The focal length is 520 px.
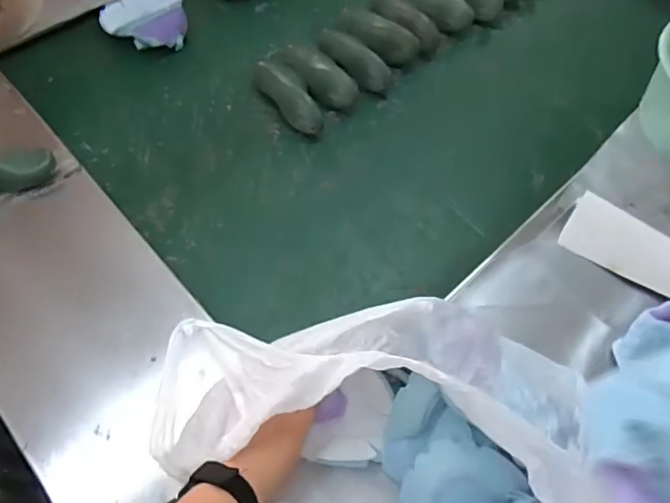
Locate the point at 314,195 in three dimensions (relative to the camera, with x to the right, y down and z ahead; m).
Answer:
(-0.031, -0.083, 0.768)

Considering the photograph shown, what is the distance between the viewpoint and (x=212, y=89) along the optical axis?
2.815 feet

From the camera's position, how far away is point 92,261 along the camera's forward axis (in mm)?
647

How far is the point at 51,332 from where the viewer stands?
0.592 metres

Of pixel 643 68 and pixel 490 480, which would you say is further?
pixel 643 68

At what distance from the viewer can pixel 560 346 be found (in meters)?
0.669

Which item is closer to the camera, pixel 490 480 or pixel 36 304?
pixel 490 480

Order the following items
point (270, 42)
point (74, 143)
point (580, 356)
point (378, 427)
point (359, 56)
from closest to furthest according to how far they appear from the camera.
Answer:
point (378, 427)
point (580, 356)
point (74, 143)
point (359, 56)
point (270, 42)

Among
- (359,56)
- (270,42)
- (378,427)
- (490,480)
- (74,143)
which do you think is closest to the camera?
(490,480)

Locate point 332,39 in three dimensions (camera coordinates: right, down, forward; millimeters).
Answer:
(-6, -353, 859)

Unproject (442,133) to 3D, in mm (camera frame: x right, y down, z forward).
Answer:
(178, -197, 868)

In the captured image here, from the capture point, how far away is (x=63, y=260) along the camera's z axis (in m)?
0.636

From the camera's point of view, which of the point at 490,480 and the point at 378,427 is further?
the point at 378,427

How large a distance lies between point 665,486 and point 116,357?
0.539m

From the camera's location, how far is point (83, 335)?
23.64 inches

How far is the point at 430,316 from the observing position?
0.535 meters

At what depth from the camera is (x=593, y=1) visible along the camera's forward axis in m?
1.085

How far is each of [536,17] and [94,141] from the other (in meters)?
0.865

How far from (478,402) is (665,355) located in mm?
144

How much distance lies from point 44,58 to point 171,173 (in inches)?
12.82

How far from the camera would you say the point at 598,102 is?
36.18 inches

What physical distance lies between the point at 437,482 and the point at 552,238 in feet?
1.295

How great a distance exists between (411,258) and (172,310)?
1.096 ft
